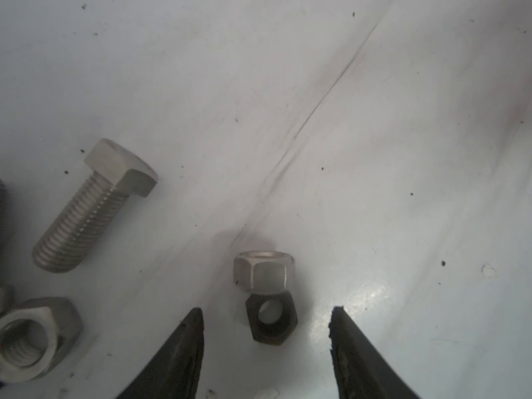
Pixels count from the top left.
[request] Suppose the black nut at pixel (x=268, y=333) gets packed so it sits right over the silver nut at pixel (x=28, y=341). In the photo, does the black nut at pixel (x=268, y=333) move right or left?
[reply] left
[request] Were the silver nut at pixel (x=28, y=341) swapped with the black nut at pixel (x=268, y=333), would the silver nut at pixel (x=28, y=341) move toward the left side of the frame?
[reply] no
